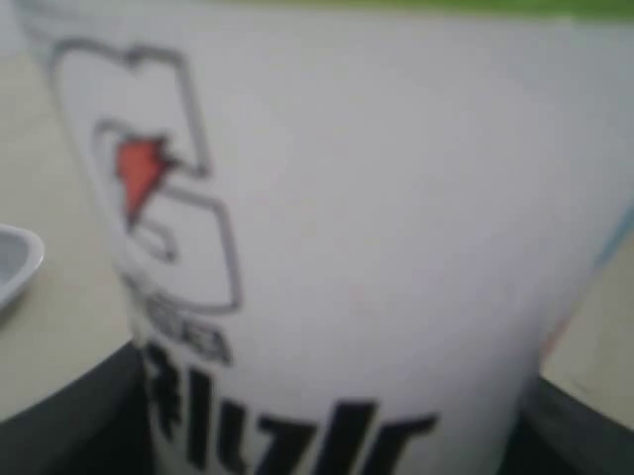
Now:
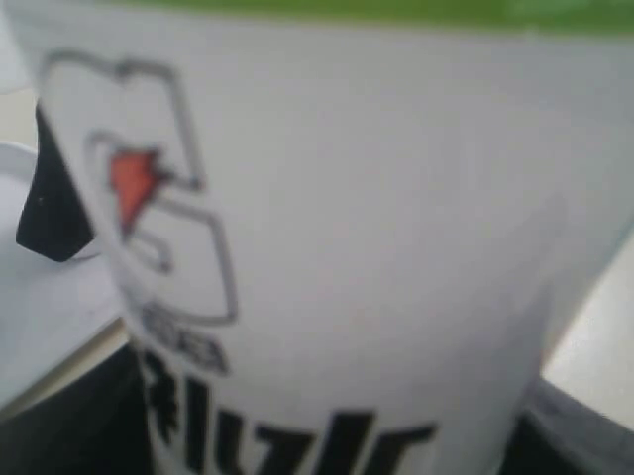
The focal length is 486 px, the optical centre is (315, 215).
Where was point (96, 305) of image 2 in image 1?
out of view
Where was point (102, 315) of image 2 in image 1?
out of view
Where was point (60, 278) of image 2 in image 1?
out of view
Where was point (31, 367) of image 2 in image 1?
out of view
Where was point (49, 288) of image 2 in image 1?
out of view
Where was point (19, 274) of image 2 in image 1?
out of view
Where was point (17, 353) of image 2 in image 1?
out of view
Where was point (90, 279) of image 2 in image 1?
out of view
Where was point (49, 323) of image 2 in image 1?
out of view
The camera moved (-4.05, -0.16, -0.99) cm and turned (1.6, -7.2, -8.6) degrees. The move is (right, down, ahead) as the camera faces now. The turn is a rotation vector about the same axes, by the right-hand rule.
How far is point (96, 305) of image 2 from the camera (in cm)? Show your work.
Match in image 1: out of view, so can't triangulate
Depth by eye ≈ 22.2 cm
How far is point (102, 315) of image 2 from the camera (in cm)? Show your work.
Match in image 1: out of view, so can't triangulate
Depth by eye ≈ 21.7 cm
